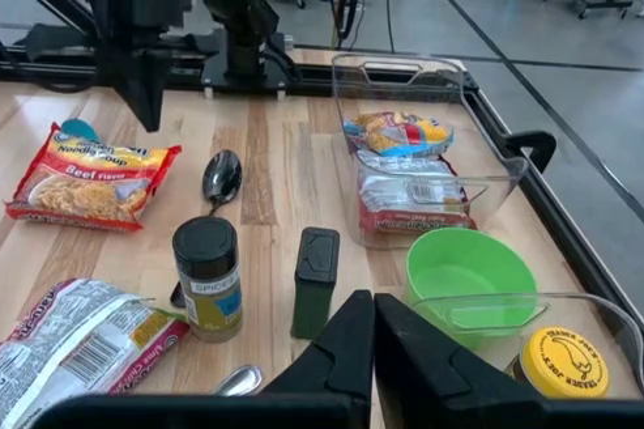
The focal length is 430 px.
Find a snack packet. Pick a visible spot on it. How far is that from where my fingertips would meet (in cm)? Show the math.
Where the fingertips would meet: at (376, 311), depth ≈ 10.9 cm
Snack packet: at (89, 183), depth ≈ 43.5 cm
Forward = object depth - fingertip depth = 43.5 - 10.9 = 32.6 cm
Right of the fingertips ≈ -26.4 cm
Down from the fingertips ≈ -7.5 cm
Distance = √(forward² + right² + down²) = √(32.6² + (-26.4)² + (-7.5)²) = 42.6 cm
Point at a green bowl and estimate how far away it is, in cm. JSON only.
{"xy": [463, 266], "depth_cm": 43.8}
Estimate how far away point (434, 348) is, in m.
0.07
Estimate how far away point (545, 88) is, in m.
3.00
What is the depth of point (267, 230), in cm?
45.6
